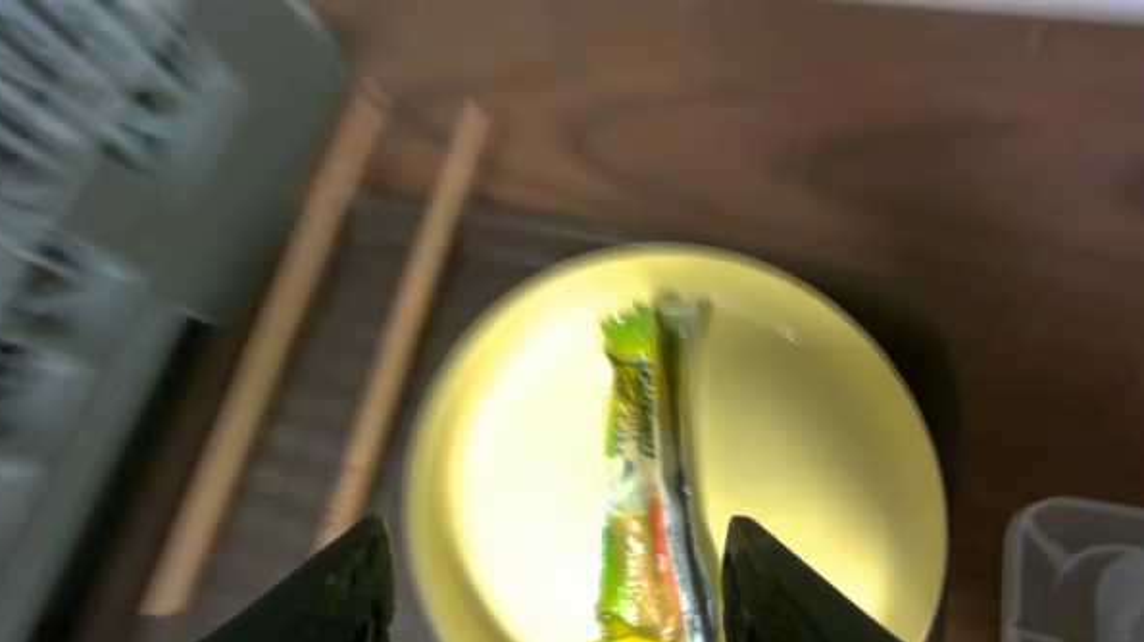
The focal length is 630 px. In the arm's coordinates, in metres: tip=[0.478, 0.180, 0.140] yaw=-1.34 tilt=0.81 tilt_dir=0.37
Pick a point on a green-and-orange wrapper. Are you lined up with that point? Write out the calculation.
Green-and-orange wrapper: pixel (650, 504)
Where the gripper would land if it went straight down: (608, 579)
Error right in the picture ≈ 0.017 m
Error up in the picture ≈ 0.028 m
Picture right, in the arm's axes = (cos(yaw), sin(yaw)) = (cos(-1.34), sin(-1.34)) = (0.229, -0.973)
Picture up, in the arm's axes = (-sin(yaw), cos(yaw)) = (0.973, 0.229)
Move = error right · picture right + error up · picture up = 0.017 · (0.229, -0.973) + 0.028 · (0.973, 0.229) = (0.031, -0.010) m
Goal = tip + move = (0.478, 0.180) + (0.031, -0.010) = (0.509, 0.170) m
Length of the move = √(0.031² + (-0.010)²) = 0.033 m
Lined up (within 0.02 m)? 0.033 ≥ 0.02, so no
